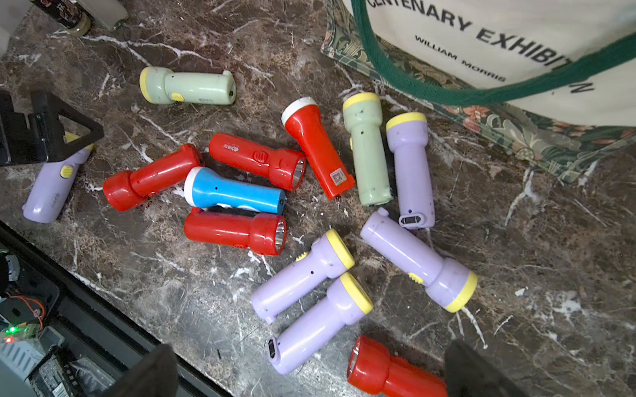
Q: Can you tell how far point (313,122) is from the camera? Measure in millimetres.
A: 326 mm
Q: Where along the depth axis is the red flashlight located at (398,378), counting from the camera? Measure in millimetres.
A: 269 mm
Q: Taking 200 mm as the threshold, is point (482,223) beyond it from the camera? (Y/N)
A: Y
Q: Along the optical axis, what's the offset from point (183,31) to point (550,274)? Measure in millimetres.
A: -115 mm
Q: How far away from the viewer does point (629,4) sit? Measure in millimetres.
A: 138 mm
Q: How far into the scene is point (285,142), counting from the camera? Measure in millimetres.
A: 368 mm
